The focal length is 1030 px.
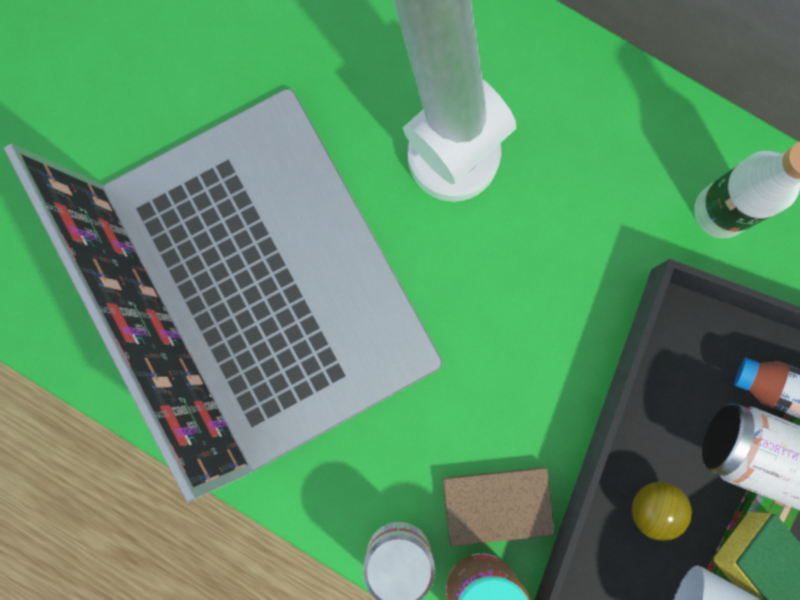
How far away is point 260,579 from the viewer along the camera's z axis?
1.851 metres

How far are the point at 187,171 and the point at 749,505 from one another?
67.6 cm

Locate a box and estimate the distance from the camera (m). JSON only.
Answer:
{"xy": [498, 506], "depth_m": 1.047}

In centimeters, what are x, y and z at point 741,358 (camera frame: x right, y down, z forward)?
(36.0, 6.2, 108.6)

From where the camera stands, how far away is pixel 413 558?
946 mm

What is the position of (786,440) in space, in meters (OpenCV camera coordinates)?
(0.360, 0.131, 0.959)

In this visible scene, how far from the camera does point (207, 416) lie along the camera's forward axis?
1.010 meters

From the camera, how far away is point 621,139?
1.115m

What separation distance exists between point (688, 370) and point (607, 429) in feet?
0.433

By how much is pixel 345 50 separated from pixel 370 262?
0.237 metres

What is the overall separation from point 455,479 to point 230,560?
92.8 centimetres

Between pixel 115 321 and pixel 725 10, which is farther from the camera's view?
pixel 725 10

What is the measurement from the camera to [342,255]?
3.569 feet

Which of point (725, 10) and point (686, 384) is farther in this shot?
point (725, 10)

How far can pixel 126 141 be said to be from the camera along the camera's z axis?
1.113m

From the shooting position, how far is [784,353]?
108.7 centimetres

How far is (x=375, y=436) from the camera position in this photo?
42.48 inches

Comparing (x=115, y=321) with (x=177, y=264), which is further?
(x=177, y=264)
